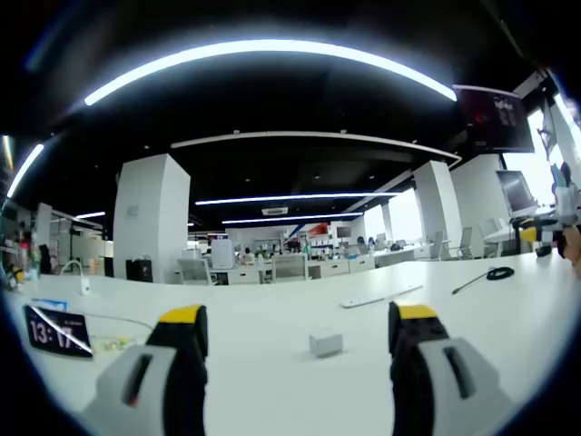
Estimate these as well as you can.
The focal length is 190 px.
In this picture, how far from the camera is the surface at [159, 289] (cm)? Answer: 77.8 cm
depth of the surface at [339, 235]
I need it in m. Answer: 5.255 m
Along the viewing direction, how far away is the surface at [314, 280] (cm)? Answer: 103.9 cm
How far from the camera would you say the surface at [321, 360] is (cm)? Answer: 22.3 cm
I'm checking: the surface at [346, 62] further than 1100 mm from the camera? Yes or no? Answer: yes
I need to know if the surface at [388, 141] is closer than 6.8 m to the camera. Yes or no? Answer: yes
